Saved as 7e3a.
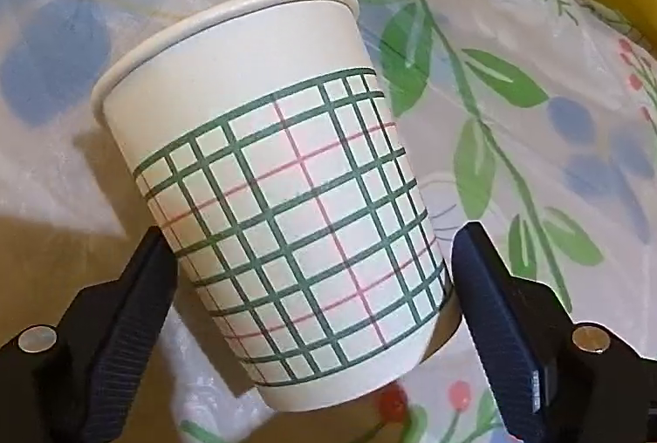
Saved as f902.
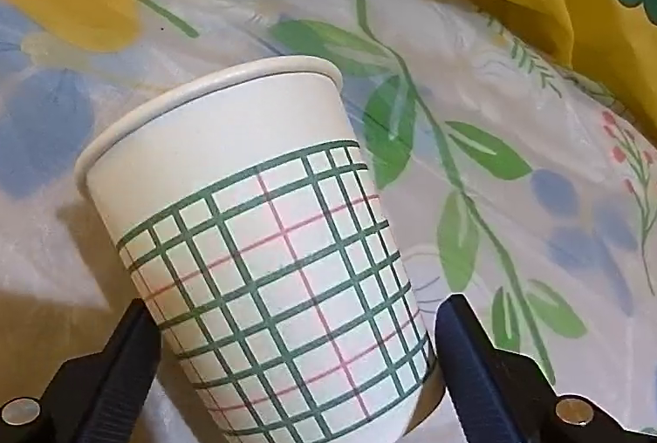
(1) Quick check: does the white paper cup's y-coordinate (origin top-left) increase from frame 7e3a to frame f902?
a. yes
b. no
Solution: a
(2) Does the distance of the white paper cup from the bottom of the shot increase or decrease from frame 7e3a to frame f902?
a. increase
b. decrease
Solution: b
